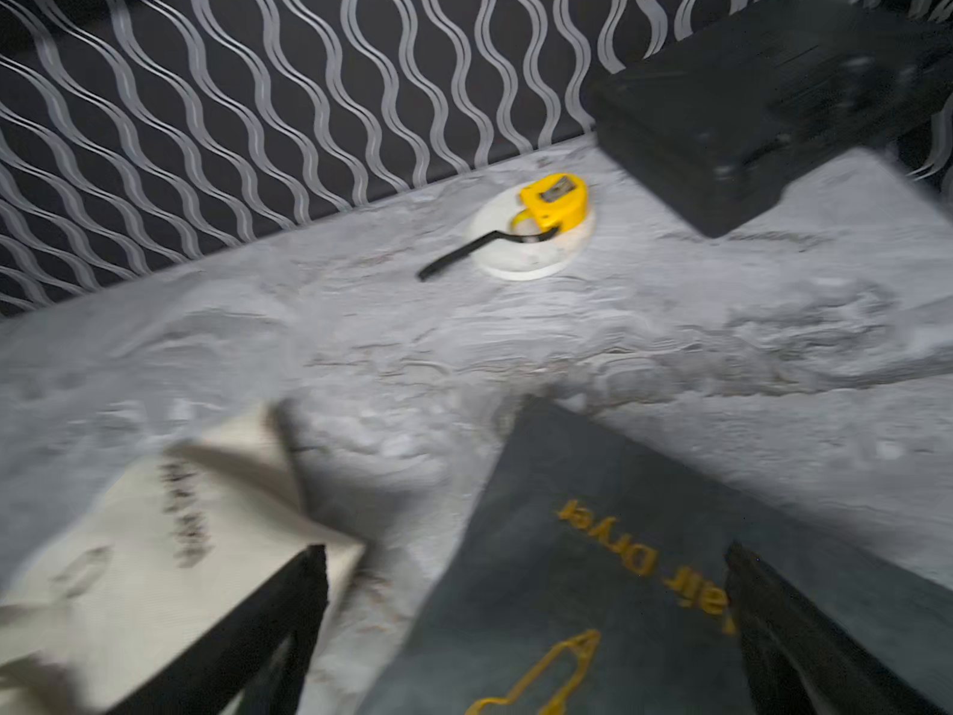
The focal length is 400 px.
Q: If the end effector should aim straight at the handle located at column 490, row 237, what in-plane move is needed? Answer in inches.
A: left: 1.7 inches, up: 0.1 inches
Q: Ignoring left-right and up-down, how far ahead of the fingers along the approach axis is the handle located at column 490, row 237? Answer in inches.
A: 13.0 inches
Q: In the wrist view, how should the gripper be shifted to sit in line with the grey bag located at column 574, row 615? Answer in inches.
A: right: 0.7 inches, down: 2.9 inches
Q: How far is it, along the gripper's heading, from the fingertips to the grey bag? Answer in inches.
A: 1.5 inches
